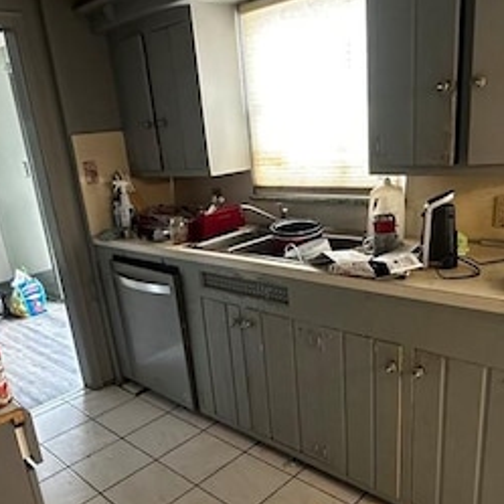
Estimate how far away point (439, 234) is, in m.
1.73
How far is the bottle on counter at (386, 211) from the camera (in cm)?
205.3
